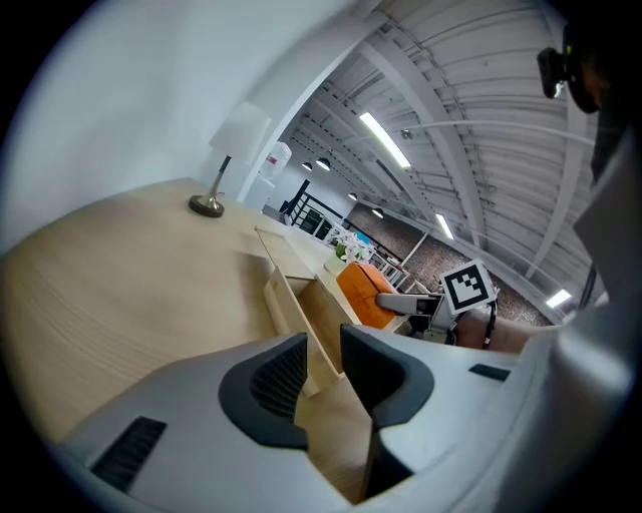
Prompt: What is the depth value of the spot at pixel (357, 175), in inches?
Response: 187.3 inches

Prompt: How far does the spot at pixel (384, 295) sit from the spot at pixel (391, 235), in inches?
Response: 201.1 inches

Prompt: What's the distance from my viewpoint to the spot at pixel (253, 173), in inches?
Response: 43.9 inches

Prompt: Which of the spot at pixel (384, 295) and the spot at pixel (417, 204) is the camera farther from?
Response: the spot at pixel (417, 204)

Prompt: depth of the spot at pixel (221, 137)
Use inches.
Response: 12.9 inches

